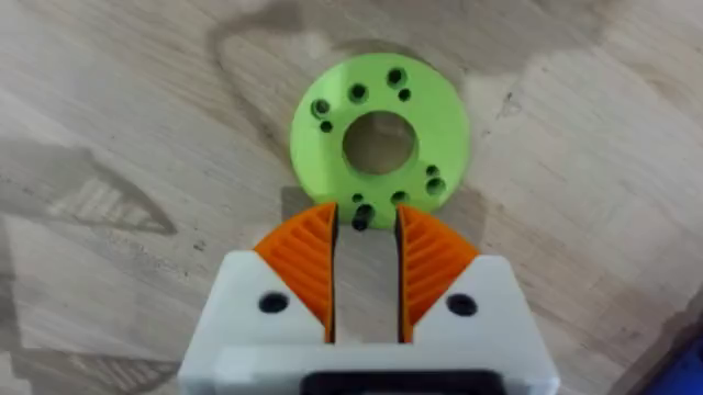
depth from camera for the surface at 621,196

Roughly 23.0 cm

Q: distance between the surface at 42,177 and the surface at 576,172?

Roughly 29.5 cm

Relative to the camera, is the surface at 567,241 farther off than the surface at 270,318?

Yes

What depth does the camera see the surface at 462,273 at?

Roughly 12.8 cm

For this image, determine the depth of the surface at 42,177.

Roughly 21.9 cm

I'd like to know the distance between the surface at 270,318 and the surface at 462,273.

Roughly 6.1 cm

